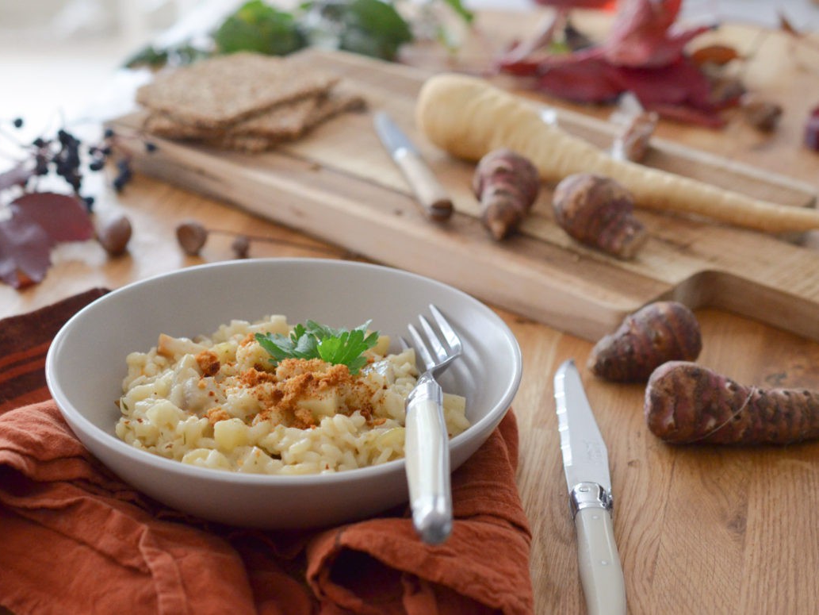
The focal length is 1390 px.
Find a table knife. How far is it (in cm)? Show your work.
Position in the image: (414, 168)
Opposite edges: (376, 113), (447, 217)
Apparent size = √((447 - 376)² + (217 - 113)²) = 126 px
Physical size ≈ 8.1 cm
Distance = focal length × physical size / apparent size = 1390 × 8.1 / 126 = 89.4 cm
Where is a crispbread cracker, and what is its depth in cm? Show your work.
Position in the image: (260, 124)
Opposite edges: (147, 131), (364, 107)
Apparent size = √((364 - 147)² + (131 - 107)²) = 218 px
Physical size ≈ 14.9 cm
Distance = focal length × physical size / apparent size = 1390 × 14.9 / 218 = 95.0 cm
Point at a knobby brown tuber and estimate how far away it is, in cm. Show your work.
Position in the image: (646, 343)
Opposite edges: (589, 369), (695, 320)
Apparent size = √((695 - 589)² + (369 - 320)²) = 117 px
Physical size ≈ 6.0 cm
Distance = focal length × physical size / apparent size = 1390 × 6.0 / 117 = 71.3 cm
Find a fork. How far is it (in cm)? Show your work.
Position in the image: (430, 432)
Opposite edges: (429, 543), (430, 304)
Apparent size = √((430 - 429)² + (543 - 304)²) = 239 px
Physical size ≈ 9.2 cm
Distance = focal length × physical size / apparent size = 1390 × 9.2 / 239 = 53.5 cm
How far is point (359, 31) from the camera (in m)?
1.184
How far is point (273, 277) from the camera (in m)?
0.698
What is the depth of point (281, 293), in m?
0.700
